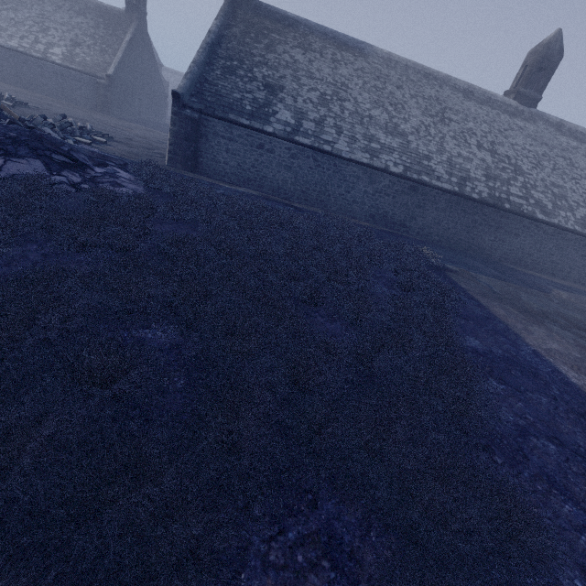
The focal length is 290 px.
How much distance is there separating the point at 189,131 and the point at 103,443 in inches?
594

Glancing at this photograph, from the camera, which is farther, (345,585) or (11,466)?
(345,585)

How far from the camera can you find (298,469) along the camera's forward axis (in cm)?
288

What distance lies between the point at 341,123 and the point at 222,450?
55.1 ft

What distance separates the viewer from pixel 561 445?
14.9 ft

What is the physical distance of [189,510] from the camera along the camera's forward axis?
7.29 ft

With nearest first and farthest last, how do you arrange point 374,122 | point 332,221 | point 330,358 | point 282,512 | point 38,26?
point 282,512
point 330,358
point 332,221
point 374,122
point 38,26

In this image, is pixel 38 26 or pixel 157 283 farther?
pixel 38 26

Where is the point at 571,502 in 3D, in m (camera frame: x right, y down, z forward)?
(3.46, 2.60, 3.64)

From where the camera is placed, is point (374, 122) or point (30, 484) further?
point (374, 122)

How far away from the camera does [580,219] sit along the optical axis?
56.4 ft

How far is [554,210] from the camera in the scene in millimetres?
16969

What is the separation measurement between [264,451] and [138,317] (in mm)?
2505

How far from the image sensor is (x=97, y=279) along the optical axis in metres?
4.32

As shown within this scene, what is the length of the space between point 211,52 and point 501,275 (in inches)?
725

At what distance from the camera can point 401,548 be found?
2.43m

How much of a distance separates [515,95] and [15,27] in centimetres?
4105

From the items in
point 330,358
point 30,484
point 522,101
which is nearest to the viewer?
point 30,484

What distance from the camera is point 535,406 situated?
207 inches

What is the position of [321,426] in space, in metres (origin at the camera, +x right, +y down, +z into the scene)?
(0.34, 1.58, 3.47)

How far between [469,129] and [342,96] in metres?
8.10

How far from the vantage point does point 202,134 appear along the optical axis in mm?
14430

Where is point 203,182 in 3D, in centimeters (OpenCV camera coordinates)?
(-418, -516, 1371)
